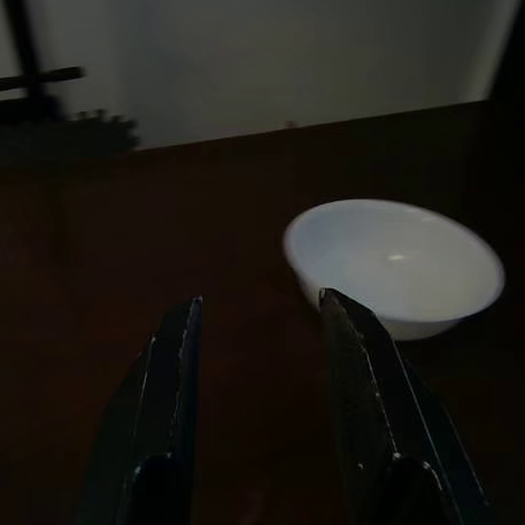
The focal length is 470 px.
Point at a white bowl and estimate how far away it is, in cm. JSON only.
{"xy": [419, 269], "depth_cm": 39.5}
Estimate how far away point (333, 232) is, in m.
0.416
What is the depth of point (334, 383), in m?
0.093
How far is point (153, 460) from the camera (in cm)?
6.5
